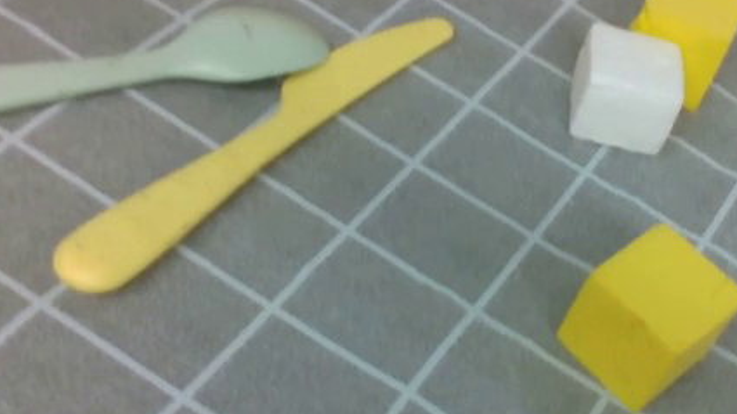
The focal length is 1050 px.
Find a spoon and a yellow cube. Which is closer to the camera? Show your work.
Spoon: pixel (238, 42), depth ≈ 35.7 cm
Yellow cube: pixel (654, 309), depth ≈ 30.0 cm
Compare the depths: 30.0 < 35.7
Closer: yellow cube
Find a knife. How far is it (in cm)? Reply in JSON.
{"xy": [137, 231], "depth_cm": 30.5}
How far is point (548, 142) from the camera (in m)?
0.38
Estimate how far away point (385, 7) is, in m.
0.40
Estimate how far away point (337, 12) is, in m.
0.39
